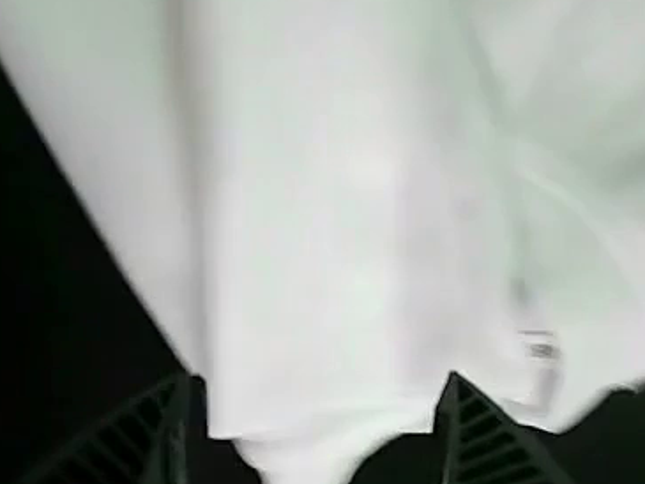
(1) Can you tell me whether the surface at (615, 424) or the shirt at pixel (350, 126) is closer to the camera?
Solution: the shirt at pixel (350, 126)
